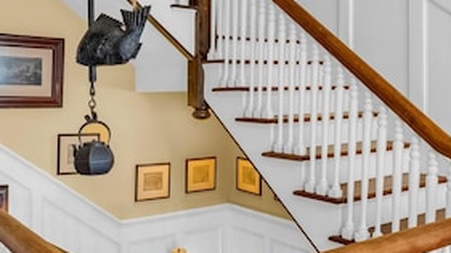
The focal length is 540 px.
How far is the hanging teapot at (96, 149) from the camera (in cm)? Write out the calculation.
Edge pixels: (93, 116), (93, 176)
Actual size ≈ 26.9 cm
Size in the image = 176 - 116 = 60 px
Distance = focal length · actual size / size in the image = 540 · 26.9 / 60 = 242.1 cm
